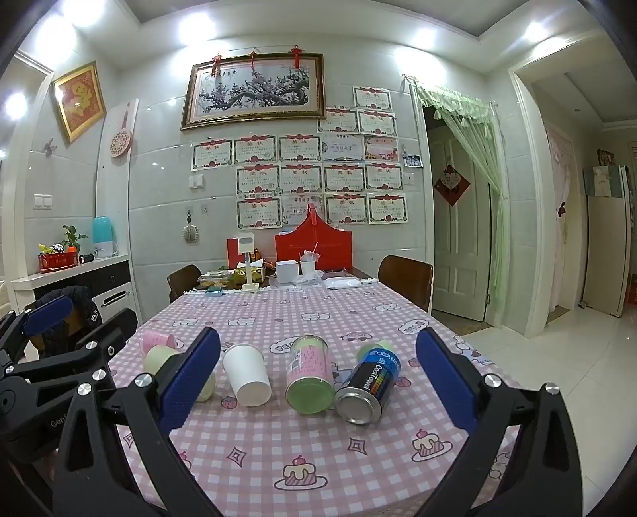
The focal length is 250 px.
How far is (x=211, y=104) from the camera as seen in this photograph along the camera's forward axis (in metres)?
1.297

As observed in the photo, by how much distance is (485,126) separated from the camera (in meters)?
1.523

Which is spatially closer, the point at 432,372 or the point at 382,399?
the point at 432,372

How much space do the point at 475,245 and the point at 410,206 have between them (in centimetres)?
100.9

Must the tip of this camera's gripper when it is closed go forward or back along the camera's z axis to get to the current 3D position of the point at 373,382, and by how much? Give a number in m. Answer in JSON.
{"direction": "forward", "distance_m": 0.145}

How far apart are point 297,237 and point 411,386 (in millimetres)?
1049

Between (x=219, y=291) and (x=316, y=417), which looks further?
(x=219, y=291)

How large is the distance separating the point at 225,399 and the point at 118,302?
142.0cm

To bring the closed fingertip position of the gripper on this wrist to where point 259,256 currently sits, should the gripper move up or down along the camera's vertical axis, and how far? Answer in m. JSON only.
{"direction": "up", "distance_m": 0.057}

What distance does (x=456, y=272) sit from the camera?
87.43 inches

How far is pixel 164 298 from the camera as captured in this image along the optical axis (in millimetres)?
1445

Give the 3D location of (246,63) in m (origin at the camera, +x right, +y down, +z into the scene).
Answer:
(-0.498, -1.384, 1.272)

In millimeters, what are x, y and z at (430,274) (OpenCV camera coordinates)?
(443, 58, 893)

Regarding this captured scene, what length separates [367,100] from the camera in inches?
56.46

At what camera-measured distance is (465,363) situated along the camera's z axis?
0.247 ft

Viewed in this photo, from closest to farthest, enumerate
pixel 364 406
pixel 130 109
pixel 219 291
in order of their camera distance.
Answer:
1. pixel 364 406
2. pixel 219 291
3. pixel 130 109

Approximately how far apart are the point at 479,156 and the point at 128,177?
8.779ft

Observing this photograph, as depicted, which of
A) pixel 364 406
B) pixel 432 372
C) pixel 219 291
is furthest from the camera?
pixel 219 291

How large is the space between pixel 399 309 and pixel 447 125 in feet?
5.385

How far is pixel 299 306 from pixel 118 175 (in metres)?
1.624

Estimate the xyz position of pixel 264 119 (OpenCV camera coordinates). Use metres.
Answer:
(-0.338, -0.903, 1.369)

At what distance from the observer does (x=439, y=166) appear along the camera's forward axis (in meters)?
2.210

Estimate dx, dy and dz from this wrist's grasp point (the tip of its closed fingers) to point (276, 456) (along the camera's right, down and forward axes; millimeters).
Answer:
(-48, 195, 88)

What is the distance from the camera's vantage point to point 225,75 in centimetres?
126.9

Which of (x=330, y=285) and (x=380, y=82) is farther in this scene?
(x=380, y=82)

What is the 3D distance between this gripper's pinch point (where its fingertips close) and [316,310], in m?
0.621

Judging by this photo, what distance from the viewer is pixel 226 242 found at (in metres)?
1.339
